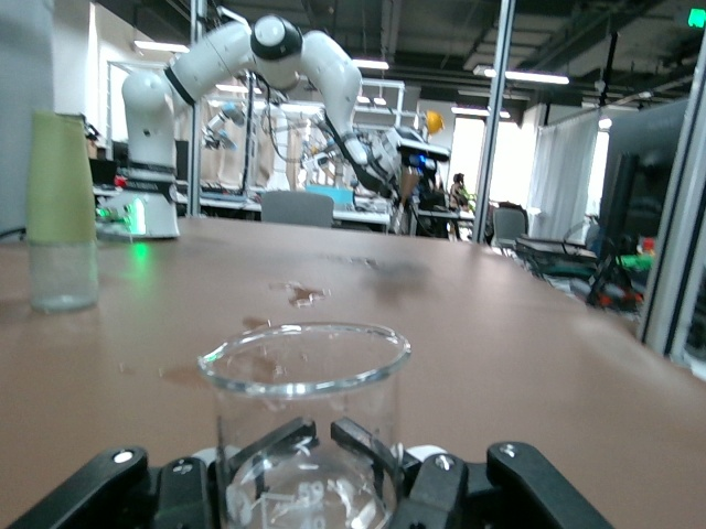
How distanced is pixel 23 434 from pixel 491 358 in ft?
1.454

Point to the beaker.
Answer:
[303,423]

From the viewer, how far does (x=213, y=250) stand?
3.418 feet

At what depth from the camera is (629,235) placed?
1.081 m

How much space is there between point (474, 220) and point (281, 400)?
65.69 inches

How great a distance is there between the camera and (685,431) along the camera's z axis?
14.63 inches

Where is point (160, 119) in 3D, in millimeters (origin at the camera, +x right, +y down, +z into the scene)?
(-462, -348, 1005)

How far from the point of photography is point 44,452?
0.893 feet

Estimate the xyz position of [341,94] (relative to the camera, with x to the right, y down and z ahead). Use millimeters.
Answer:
(-31, -378, 934)

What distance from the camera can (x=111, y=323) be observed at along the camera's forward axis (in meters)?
0.501

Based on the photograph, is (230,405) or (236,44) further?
(236,44)

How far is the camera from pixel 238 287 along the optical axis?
2.362 feet

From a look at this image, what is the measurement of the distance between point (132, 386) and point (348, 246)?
984 mm

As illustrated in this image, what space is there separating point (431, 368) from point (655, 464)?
20.6 cm

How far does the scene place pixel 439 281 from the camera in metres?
0.913

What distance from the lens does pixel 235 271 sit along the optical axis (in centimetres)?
83.2

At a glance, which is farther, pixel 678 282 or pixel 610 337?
pixel 610 337
